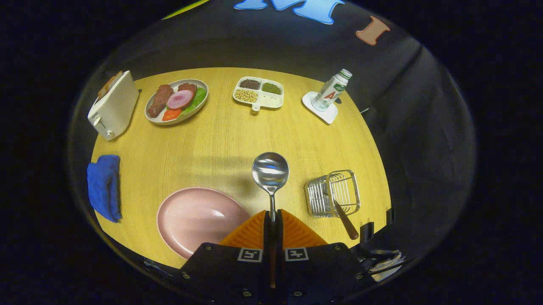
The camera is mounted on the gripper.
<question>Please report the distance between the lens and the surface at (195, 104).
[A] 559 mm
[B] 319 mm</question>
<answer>B</answer>
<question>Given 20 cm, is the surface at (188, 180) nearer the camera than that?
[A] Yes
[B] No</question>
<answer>B</answer>
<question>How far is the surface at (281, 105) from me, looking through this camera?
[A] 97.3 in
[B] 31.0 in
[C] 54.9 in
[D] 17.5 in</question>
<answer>D</answer>
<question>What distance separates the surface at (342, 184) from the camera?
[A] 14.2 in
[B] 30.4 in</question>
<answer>A</answer>
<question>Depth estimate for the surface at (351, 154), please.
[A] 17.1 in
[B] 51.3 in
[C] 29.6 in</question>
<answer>A</answer>
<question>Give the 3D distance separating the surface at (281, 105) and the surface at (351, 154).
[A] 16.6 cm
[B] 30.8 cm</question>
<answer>B</answer>
